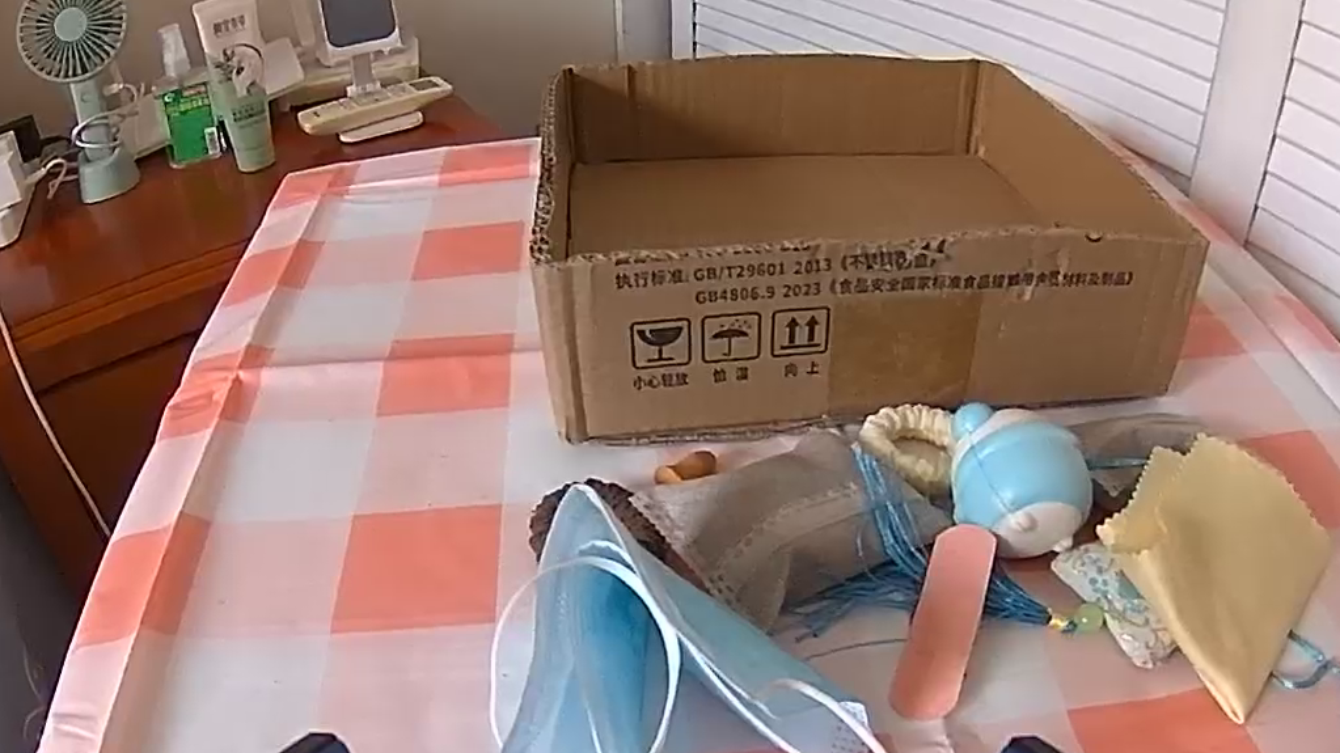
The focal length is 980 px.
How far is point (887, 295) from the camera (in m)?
0.32
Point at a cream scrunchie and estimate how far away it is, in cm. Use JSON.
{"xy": [908, 434], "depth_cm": 34.7}
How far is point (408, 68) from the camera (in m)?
0.83
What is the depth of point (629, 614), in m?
0.24
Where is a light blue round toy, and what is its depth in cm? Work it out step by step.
Location: (1017, 469)
Edge pixels: (1021, 410), (1021, 555)
Span in the image = 555 − 410 = 145 px
Actual span ≈ 4.5 cm
Distance from the camera = focal length × actual span ÷ span in the image = 980 × 4.5 ÷ 145 = 30.4 cm
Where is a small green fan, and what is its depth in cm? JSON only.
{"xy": [71, 26], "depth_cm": 62.5}
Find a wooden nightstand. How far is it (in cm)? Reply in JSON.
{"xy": [108, 292], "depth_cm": 58.5}
